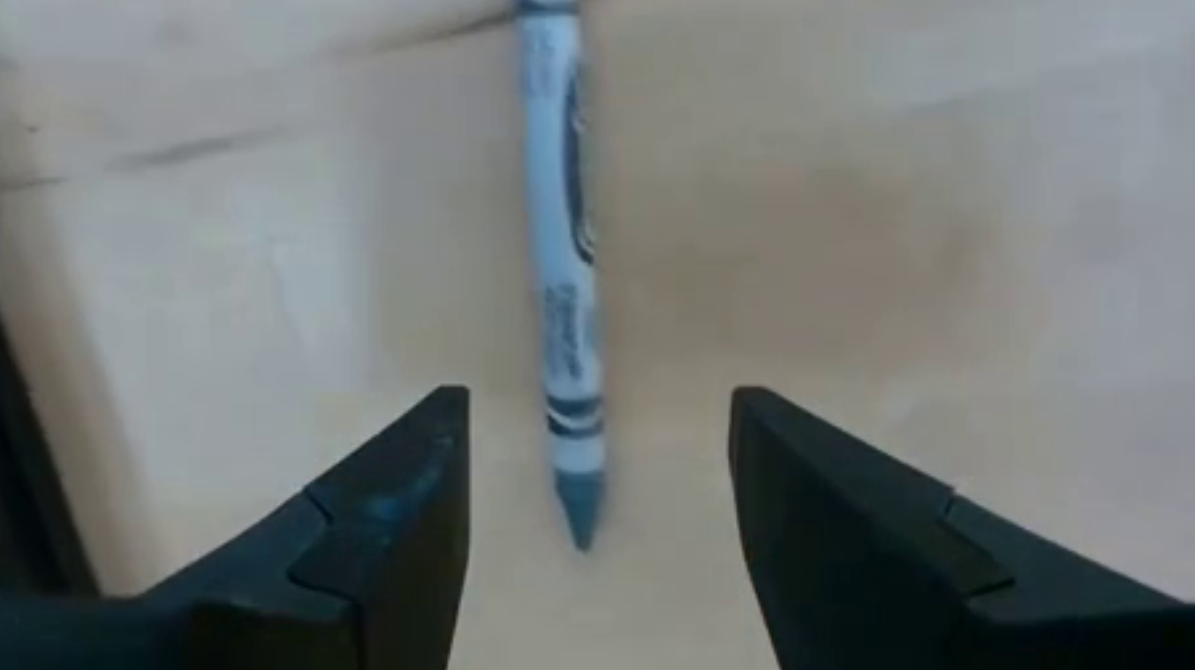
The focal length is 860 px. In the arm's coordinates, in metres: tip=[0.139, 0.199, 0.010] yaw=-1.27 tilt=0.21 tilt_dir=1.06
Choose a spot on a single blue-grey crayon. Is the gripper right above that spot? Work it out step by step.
Single blue-grey crayon: pixel (560, 223)
Where the gripper would land: (619, 384)
Error right in the image ≈ -0.008 m
Error up in the image ≈ 0.025 m
Image right, in the arm's axes = (cos(yaw), sin(yaw)) = (cos(-1.27), sin(-1.27)) = (0.296, -0.955)
Image up, in the arm's axes = (-sin(yaw), cos(yaw)) = (0.955, 0.296)
Move = error right × image right + error up × image up = -0.008 × (0.296, -0.955) + 0.025 × (0.955, 0.296) = (0.022, 0.015) m
Goal = tip + move = (0.139, 0.199) + (0.022, 0.015) = (0.161, 0.214) m
Length of the move = √(0.022² + 0.015²) = 0.027 m
Lined up (within 0.02 m)? 0.027 ≥ 0.02, so no
